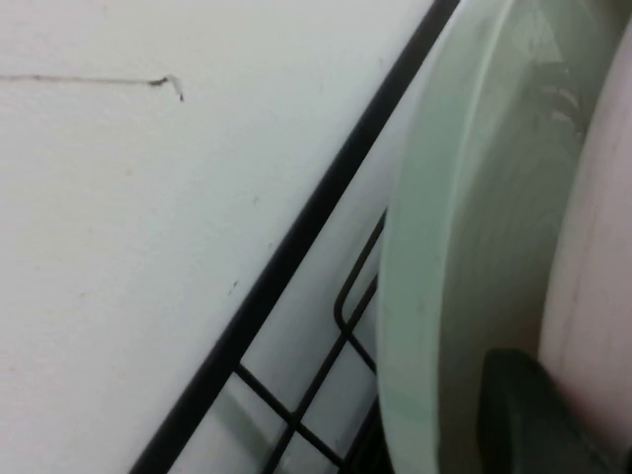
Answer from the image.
Operator: Depth of the spot at (x=501, y=410) from the viewer, in metres?
Robot: About 0.099 meters.
Operator: Depth of the spot at (x=498, y=456) from the viewer, in metres?
Robot: About 0.101 meters.
Operator: Depth of the spot at (x=351, y=239) from the viewer, in metres?
Robot: About 0.271 meters.
Operator: Depth of the spot at (x=218, y=453) from the viewer, in metres?
Robot: About 0.236 meters.
Operator: Depth of the spot at (x=228, y=454) from the viewer, in metres?
Robot: About 0.241 meters.
Operator: Depth of the spot at (x=197, y=344) from the viewer, in metres?
Robot: About 0.211 meters.
